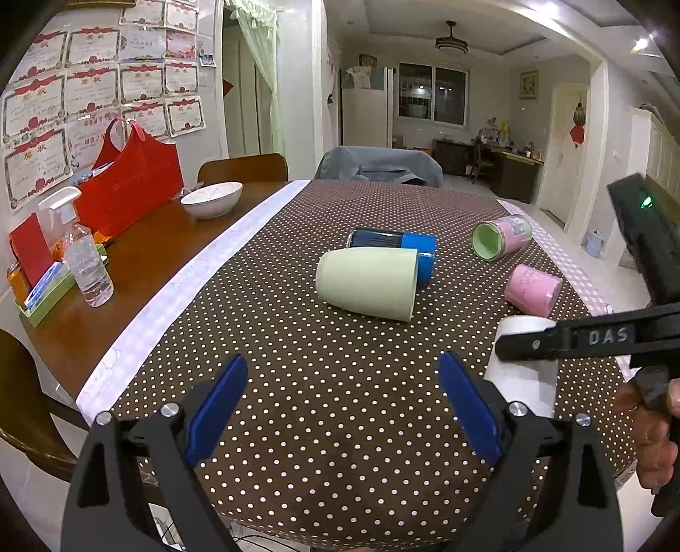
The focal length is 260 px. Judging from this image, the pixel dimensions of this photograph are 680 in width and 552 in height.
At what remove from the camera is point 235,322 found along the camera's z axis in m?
0.287

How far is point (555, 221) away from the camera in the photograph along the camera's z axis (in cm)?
270.7

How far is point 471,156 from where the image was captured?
153.85 inches

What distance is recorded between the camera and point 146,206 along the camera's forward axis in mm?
658

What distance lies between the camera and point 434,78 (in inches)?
137.67

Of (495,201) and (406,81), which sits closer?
(495,201)

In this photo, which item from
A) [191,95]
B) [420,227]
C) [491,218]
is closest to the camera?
[420,227]

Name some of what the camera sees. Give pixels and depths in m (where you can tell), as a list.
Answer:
- blue cup [420,245]
- dotted tablecloth [340,361]: 0.246 m
- pink cup [534,290]: 0.259 m
- white bowl [211,199]
- pale green cup [368,283]: 0.256 m
- pink-and-green jar [502,238]: 0.357 m

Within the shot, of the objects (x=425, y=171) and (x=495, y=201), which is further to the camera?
(x=425, y=171)

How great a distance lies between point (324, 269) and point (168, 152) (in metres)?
0.859

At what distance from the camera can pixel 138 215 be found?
0.631 m

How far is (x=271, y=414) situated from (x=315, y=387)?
0.153ft

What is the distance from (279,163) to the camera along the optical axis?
3.080ft

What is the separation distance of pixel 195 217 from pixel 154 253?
162 millimetres

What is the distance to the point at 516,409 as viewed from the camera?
6.5cm

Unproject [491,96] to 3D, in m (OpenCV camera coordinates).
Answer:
(2.810, -3.548, 3.370)

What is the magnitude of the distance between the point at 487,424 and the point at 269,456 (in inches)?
6.56

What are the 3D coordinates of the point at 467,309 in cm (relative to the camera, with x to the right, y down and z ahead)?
(15.9, 3.1, 30.3)
